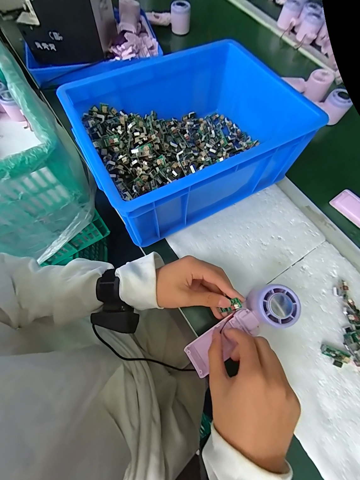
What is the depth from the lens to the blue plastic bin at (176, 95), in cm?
35.0
